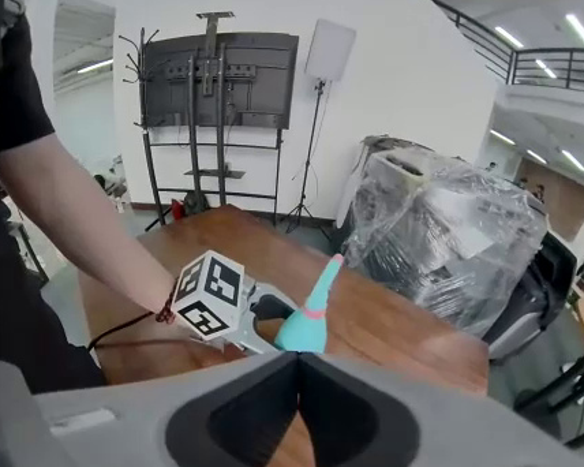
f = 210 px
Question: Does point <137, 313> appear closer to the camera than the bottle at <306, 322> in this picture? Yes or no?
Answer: No

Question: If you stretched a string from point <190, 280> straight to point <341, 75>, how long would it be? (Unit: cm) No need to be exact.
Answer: About 161 cm

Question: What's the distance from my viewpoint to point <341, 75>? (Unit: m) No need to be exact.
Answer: About 1.24 m

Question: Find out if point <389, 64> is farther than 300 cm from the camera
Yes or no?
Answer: No

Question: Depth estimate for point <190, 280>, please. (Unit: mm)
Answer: About 219 mm

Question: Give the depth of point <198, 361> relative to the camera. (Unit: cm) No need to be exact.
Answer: About 30 cm

